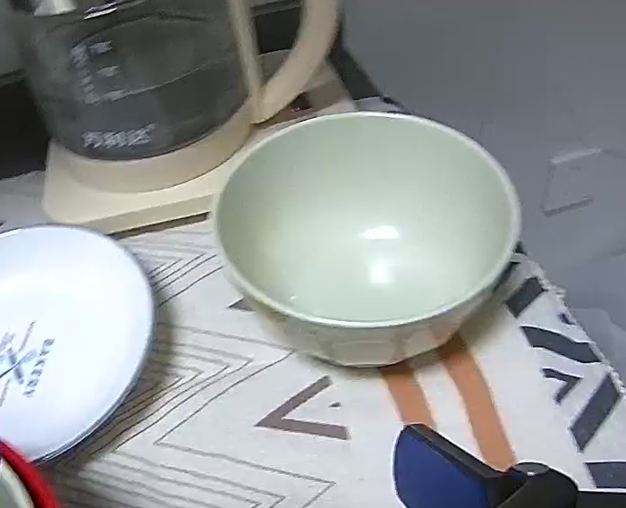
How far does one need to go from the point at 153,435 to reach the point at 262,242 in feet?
0.397

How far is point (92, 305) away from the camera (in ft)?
1.237

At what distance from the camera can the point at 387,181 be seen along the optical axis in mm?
384

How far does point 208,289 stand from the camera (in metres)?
0.393

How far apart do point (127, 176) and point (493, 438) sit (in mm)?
269

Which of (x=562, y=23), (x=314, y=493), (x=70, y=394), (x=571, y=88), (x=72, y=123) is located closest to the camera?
(x=314, y=493)

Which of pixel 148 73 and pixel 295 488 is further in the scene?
pixel 148 73

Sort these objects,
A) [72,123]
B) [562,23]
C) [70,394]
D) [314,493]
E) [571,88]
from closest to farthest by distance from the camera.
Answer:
[314,493] < [70,394] < [72,123] < [562,23] < [571,88]

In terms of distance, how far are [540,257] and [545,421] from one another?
0.666 metres

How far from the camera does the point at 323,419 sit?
32.4 cm

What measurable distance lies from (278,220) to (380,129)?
0.079 meters

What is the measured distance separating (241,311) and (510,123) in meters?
0.497

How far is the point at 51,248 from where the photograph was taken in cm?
39.3

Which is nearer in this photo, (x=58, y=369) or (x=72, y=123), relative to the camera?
(x=58, y=369)

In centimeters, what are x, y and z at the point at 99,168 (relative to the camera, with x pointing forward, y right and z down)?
(40.9, -13.5, -5.6)

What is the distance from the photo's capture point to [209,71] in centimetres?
38.7

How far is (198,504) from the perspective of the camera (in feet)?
0.979

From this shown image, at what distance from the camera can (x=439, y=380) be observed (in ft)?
1.098

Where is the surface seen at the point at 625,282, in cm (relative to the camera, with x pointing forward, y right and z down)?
(93.6, 47.9, 3.9)

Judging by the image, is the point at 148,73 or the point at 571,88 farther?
the point at 571,88

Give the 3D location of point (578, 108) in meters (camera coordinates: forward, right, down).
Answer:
(0.768, 0.333, -0.177)

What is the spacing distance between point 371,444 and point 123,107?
0.765 ft

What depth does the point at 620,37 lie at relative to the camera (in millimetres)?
708
